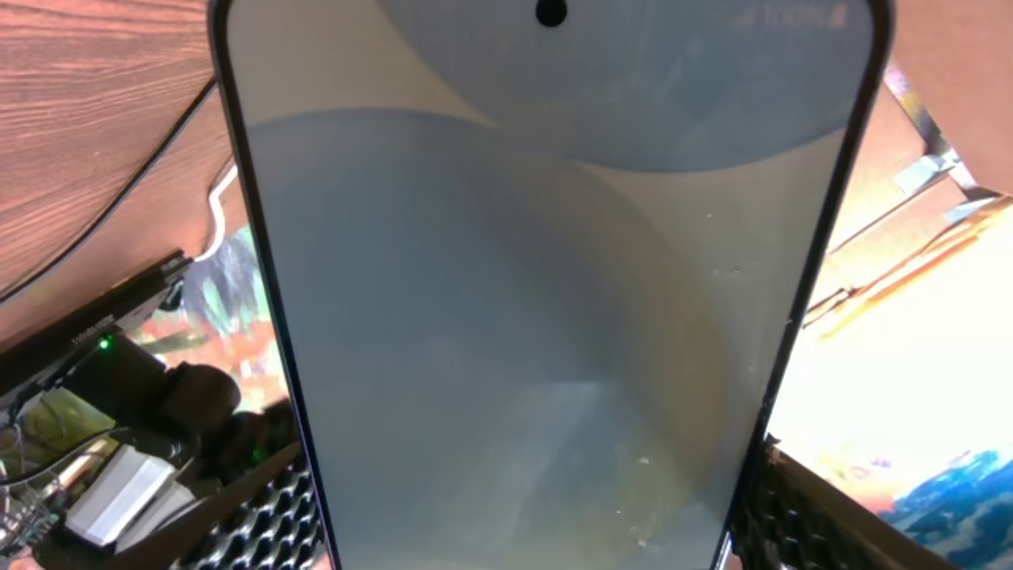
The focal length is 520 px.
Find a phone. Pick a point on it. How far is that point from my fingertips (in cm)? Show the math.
Where the fingertips would meet: at (502, 468), depth ≈ 9.5 cm
Phone: at (543, 171), depth ≈ 6.2 cm
Forward = object depth - fingertip depth = 6.2 - 9.5 = -3.3 cm
Right of the fingertips ≈ 0.5 cm
Down from the fingertips ≈ -4.7 cm
Straight-line distance = sqrt(forward^2 + right^2 + down^2) = sqrt((-3.3)^2 + 0.5^2 + (-4.7)^2) = 5.8 cm
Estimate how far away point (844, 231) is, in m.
0.917
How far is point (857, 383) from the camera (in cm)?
103.4
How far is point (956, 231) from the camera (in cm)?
89.1
